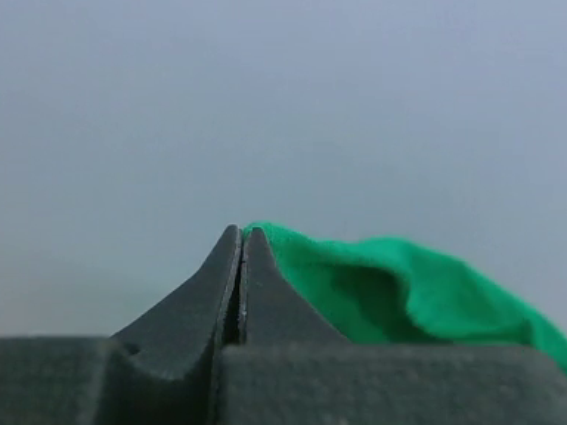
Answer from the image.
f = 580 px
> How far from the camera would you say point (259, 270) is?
Maybe 11.1 cm.
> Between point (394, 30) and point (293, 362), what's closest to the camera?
Pretty sure it's point (293, 362).
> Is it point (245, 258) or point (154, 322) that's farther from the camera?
Point (245, 258) is further.
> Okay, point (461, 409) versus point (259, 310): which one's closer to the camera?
That would be point (461, 409).
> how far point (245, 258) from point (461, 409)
Approximately 9.0 cm.
